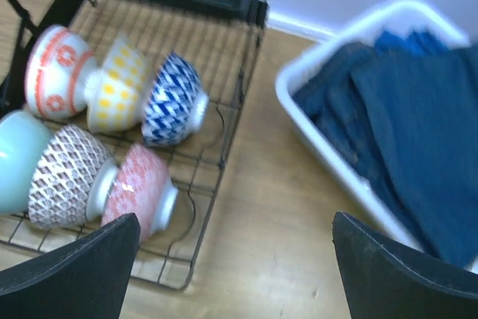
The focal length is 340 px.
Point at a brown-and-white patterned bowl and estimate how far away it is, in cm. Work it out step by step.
Position in the image: (75, 162)
Endpoints: (54, 227), (90, 134)
Span in the image = sqrt((90 - 54)^2 + (227 - 134)^2) = 100 px
True span: about 10.3 cm
Distance = focal length * true span / span in the image = 340 * 10.3 / 100 = 35.0 cm
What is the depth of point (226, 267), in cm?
42.0
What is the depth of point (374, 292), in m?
0.10
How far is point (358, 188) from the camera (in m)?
0.36
